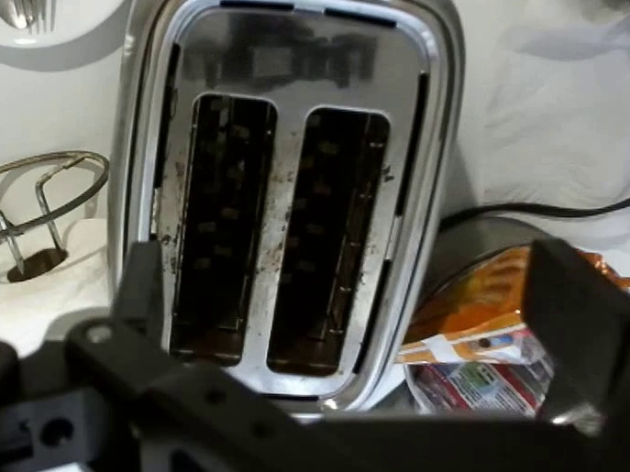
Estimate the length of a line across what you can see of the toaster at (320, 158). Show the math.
True span: about 14.5 cm
Edge pixels: (118, 123), (441, 180)
Span in the image = sqrt((441 - 118)^2 + (180 - 123)^2) = 328 px
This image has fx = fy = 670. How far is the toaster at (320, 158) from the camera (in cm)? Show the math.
Depth = focal length * true span / span in the image = 670 * 14.5 / 328 = 29.6 cm
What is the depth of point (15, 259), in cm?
46.0
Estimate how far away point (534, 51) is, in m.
0.447
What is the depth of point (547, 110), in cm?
46.3
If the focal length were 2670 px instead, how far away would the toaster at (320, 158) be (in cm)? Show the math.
Depth = focal length * true span / span in the image = 2670 * 14.5 / 328 = 118.0 cm
